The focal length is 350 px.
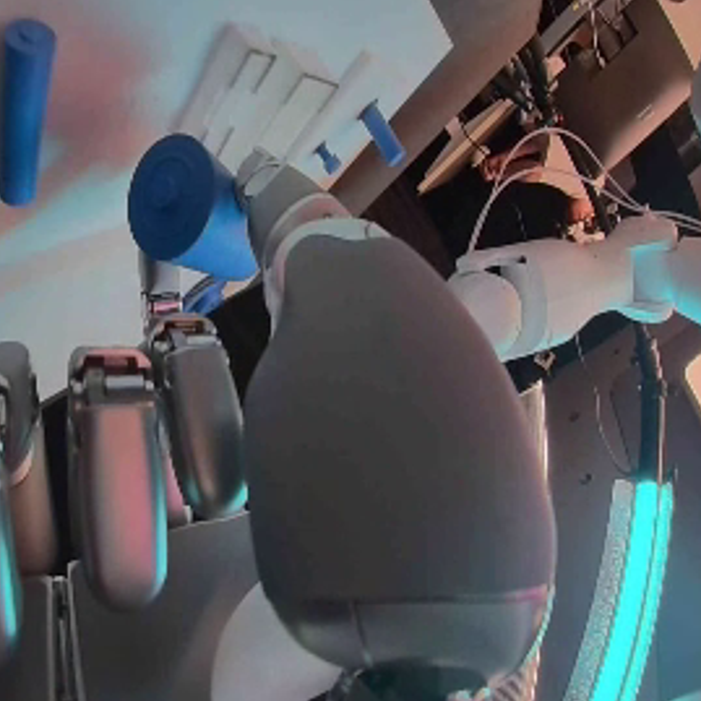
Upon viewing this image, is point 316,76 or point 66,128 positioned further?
point 316,76

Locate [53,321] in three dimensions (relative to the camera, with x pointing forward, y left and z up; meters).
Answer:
(0.163, 0.180, 0.011)

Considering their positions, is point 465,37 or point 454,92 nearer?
point 465,37

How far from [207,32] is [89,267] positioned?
12.5 centimetres

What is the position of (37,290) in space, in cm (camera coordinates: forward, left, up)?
(13.0, 15.8, 2.2)

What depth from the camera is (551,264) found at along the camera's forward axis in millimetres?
388

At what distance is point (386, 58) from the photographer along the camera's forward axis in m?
0.220

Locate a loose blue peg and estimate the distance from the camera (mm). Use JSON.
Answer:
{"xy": [24, 108], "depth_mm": 52}

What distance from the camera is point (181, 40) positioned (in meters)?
0.093

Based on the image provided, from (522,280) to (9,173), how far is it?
44.3 cm

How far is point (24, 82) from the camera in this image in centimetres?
4.8

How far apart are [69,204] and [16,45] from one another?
0.263 ft

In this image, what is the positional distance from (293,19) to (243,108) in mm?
40

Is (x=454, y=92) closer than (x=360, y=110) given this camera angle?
No

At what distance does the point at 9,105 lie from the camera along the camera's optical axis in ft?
0.161

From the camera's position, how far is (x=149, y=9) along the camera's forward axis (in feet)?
0.243

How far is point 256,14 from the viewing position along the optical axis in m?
0.109

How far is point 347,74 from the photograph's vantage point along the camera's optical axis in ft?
0.650
